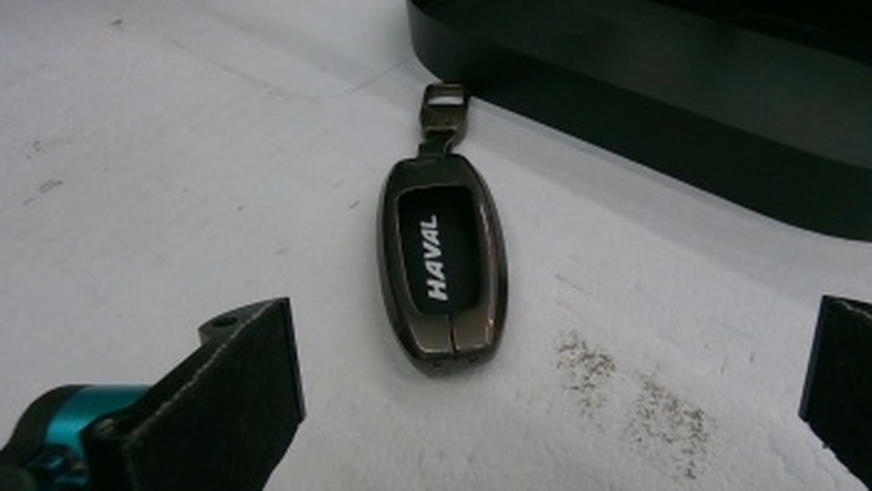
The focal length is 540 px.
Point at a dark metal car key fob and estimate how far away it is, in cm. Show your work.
Location: (444, 264)
Opposite edges: (380, 234), (497, 218)
Size in the image = sqrt((497 - 380)^2 + (234 - 218)^2) = 118 px
Real size: about 3.9 cm
Depth = focal length * real size / size in the image = 540 * 3.9 / 118 = 17.8 cm
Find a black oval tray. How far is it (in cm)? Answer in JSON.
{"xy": [826, 110], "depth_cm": 24.0}
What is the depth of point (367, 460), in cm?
14.5
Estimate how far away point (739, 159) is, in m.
0.192
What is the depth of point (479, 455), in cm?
14.5
